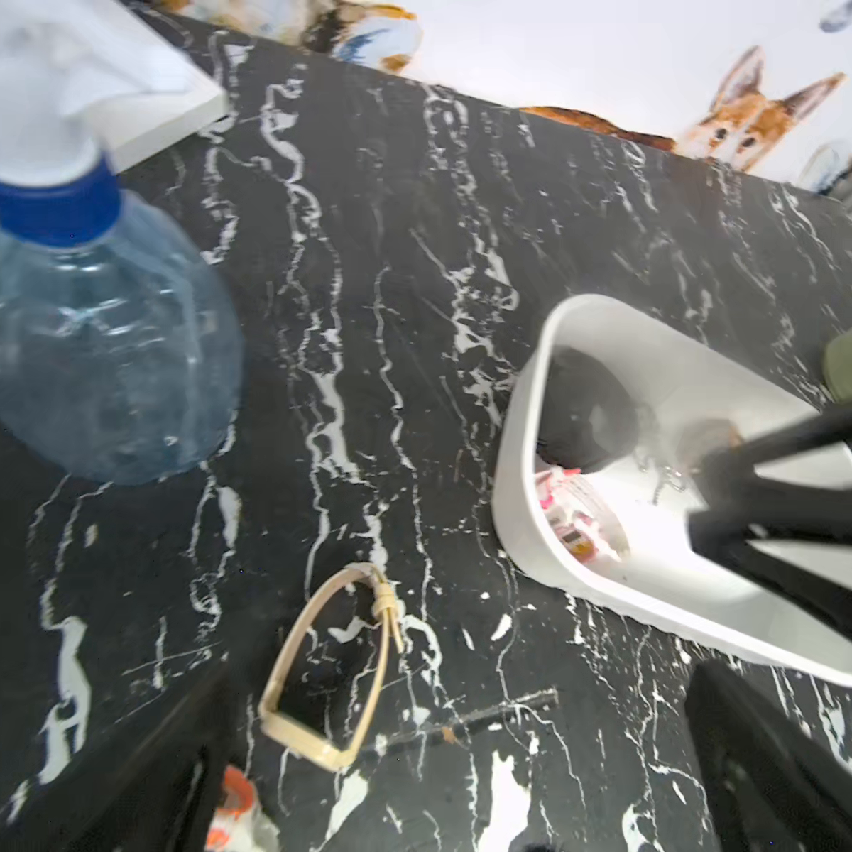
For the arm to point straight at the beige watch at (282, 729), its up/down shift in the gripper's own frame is 89 mm down.
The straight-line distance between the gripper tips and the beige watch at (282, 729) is 121 mm.
